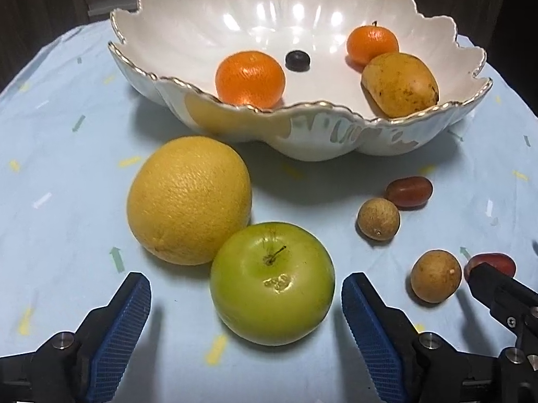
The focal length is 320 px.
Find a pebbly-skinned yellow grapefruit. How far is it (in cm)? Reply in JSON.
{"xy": [190, 199], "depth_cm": 11.9}
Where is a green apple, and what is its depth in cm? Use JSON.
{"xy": [272, 282], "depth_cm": 10.4}
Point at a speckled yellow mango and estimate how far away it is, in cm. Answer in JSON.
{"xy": [399, 84], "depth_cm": 18.8}
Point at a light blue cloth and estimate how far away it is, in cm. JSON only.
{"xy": [41, 162], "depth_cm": 18.8}
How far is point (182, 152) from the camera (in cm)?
12.9
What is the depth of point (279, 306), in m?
0.10
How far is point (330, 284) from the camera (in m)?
0.11
